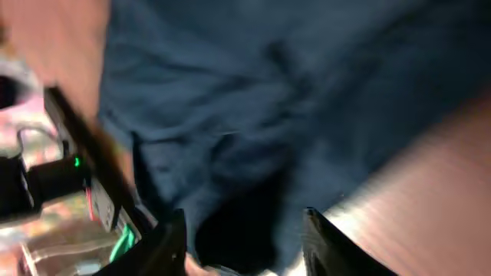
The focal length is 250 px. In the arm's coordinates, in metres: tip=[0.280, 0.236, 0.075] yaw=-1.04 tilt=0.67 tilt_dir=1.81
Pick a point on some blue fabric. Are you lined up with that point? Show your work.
Blue fabric: at (271, 94)
Where the gripper would land if lowered straight down: (321, 167)
Offset right in the image ≈ -0.036 m
Offset up in the image ≈ 0.044 m
Image right, in the arm's axes = (cos(yaw), sin(yaw)) = (cos(-1.04), sin(-1.04)) = (0.506, -0.862)
Image up, in the arm's axes = (-sin(yaw), cos(yaw)) = (0.862, 0.506)
Move = offset right · image right + offset up · image up = -0.036 · (0.506, -0.862) + 0.044 · (0.862, 0.506) = (0.020, 0.053) m
New position = tip + move = (0.280, 0.236) + (0.020, 0.053) = (0.300, 0.289) m
Distance to move = √(0.020² + 0.053²) = 0.057 m
Lined up (within 0.02 m)? 0.057 ≥ 0.02, so no
